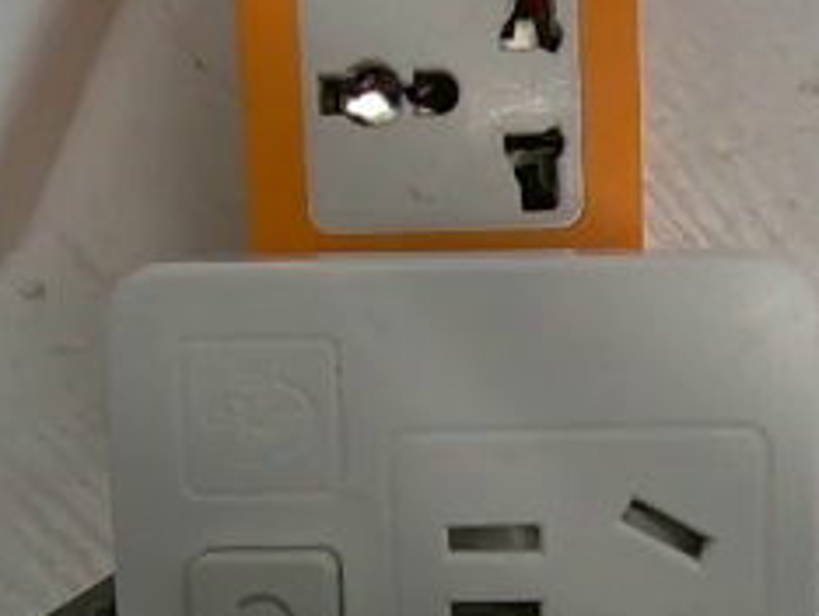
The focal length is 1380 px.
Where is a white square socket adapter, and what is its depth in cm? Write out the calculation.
Position in the image: (467, 523)
Endpoints: (120, 602), (817, 602)
Size in pixels = 817 - 120 = 697 px
Physical size ≈ 5.7 cm
Depth = focal length × physical size / size in pixels = 1380 × 5.7 / 697 = 11.3 cm
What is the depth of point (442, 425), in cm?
11.2
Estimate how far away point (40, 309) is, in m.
0.196
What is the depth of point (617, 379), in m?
0.111
